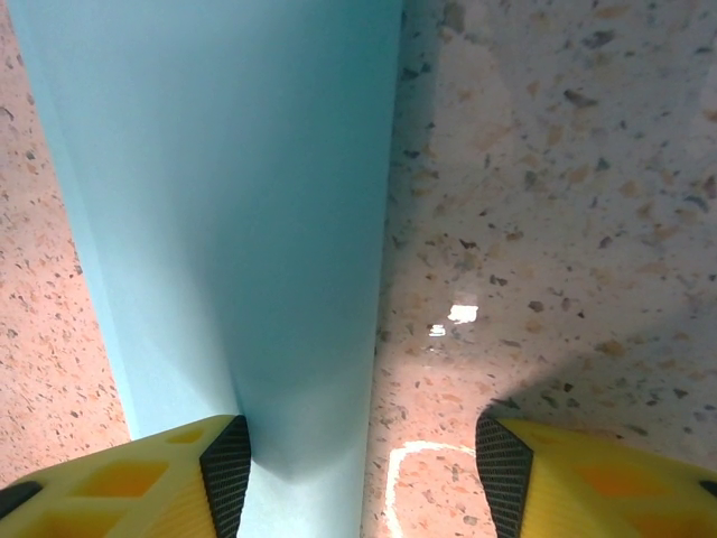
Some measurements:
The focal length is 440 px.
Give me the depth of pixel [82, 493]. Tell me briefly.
Its depth is about 6.2 centimetres.
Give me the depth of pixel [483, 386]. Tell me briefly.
8.7 centimetres from the camera.
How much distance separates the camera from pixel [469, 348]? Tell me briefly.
Pixel [469, 348] sits about 8.4 centimetres away.
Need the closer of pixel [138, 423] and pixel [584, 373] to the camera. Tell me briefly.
Pretty sure it's pixel [584, 373].
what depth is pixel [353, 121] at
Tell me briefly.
7.2 centimetres from the camera.
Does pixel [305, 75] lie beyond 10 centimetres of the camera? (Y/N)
N
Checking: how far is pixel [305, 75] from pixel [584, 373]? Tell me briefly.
My estimate is 7.0 centimetres.
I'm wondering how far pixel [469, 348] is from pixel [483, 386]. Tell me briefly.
That's roughly 0.9 centimetres.
